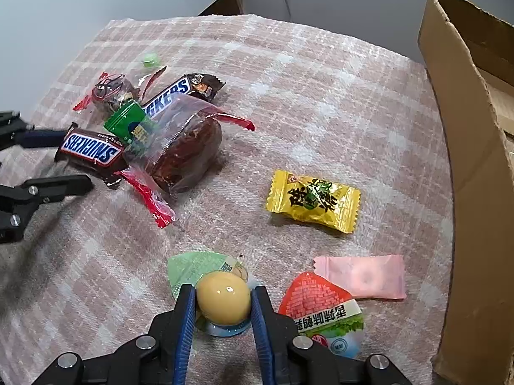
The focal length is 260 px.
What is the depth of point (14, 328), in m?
0.172
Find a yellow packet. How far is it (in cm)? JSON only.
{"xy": [303, 198], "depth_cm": 12.2}
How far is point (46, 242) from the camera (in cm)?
18.1
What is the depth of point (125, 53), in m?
0.226
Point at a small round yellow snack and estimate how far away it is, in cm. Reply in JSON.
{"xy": [224, 297], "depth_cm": 11.1}
